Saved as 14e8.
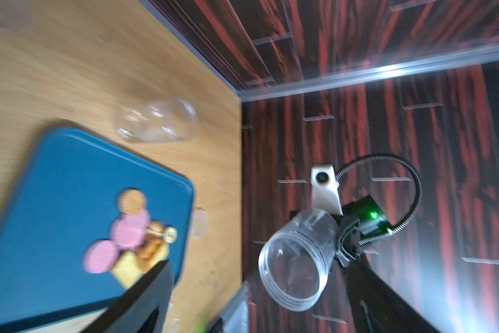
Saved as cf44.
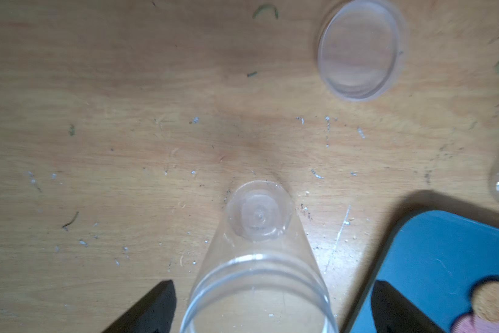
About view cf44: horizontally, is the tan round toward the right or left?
Right.
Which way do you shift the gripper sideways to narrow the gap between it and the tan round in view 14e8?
Left.
